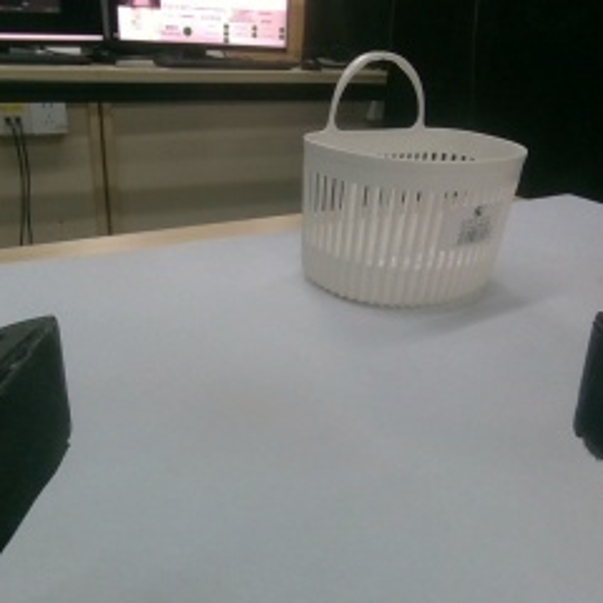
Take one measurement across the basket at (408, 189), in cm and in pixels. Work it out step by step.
Real size ≈ 14.0 cm
Edges: (304, 156), (506, 217)
Size in the image = √((506 - 304)² + (217 - 156)²) = 211 px
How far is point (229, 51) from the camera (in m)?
1.797
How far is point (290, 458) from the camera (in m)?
0.235
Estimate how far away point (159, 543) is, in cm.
19.3
